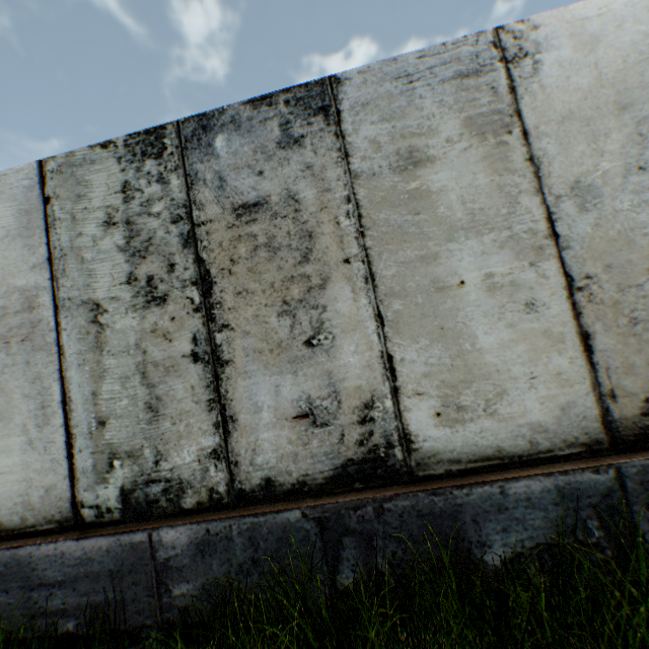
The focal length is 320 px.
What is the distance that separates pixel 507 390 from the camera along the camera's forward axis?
2.09 meters

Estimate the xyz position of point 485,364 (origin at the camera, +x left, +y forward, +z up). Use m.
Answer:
(-1.05, 2.12, -0.26)

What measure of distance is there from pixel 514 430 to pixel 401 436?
0.71m

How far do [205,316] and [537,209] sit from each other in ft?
7.94

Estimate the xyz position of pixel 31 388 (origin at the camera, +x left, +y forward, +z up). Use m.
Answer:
(2.29, 2.54, -0.50)

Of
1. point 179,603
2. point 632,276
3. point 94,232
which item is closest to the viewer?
point 632,276

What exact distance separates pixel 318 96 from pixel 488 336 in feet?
6.97

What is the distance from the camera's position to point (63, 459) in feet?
8.05

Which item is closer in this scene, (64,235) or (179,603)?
(179,603)

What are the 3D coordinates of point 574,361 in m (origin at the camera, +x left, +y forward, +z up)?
(-1.58, 2.05, -0.23)

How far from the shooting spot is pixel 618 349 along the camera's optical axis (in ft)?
6.64

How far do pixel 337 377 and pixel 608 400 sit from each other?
1690mm

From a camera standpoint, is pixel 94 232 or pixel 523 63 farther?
pixel 94 232

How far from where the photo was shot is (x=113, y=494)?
7.80ft

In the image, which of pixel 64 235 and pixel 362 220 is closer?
pixel 362 220

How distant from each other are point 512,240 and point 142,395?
2.84m

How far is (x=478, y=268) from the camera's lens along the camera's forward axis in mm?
2176

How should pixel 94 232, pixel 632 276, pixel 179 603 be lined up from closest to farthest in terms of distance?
pixel 632 276
pixel 179 603
pixel 94 232

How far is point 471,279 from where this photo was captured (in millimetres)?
2176

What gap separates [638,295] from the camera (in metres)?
2.03

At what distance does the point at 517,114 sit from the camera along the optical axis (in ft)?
7.31

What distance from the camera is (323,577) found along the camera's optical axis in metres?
2.10

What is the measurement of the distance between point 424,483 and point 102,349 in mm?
2522
